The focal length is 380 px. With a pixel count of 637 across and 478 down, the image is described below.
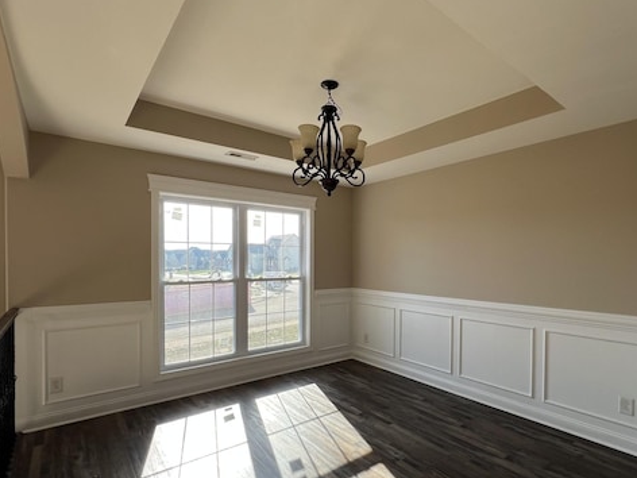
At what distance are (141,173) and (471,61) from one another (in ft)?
9.95

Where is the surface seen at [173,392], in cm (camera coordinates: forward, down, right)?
(383, 155, -145)

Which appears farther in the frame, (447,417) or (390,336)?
(390,336)

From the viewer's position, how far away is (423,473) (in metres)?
2.42

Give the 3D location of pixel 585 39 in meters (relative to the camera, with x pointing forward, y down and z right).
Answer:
(1.92, -1.00, 1.35)

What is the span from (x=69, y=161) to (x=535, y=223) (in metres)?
4.12

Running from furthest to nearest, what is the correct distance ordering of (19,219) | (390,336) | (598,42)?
(390,336) → (19,219) → (598,42)

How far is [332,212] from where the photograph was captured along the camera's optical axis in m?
5.16

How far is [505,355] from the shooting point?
3453 millimetres

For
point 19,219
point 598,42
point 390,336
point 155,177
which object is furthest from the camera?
point 390,336

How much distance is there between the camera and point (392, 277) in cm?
473

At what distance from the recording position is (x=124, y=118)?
2994mm

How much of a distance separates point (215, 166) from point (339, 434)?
9.59 feet

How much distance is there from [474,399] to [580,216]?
1.98 metres

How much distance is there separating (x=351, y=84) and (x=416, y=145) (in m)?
1.15

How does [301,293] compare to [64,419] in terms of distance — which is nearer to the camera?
[64,419]

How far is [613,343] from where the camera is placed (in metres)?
2.79

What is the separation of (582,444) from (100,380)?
4.09 meters

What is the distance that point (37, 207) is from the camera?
3.33 m

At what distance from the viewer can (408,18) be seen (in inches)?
81.8

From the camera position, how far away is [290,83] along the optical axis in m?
2.81

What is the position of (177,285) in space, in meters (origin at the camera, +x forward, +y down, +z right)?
(4.03, 0.50, -1.45)

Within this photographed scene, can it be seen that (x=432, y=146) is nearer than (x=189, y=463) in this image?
No
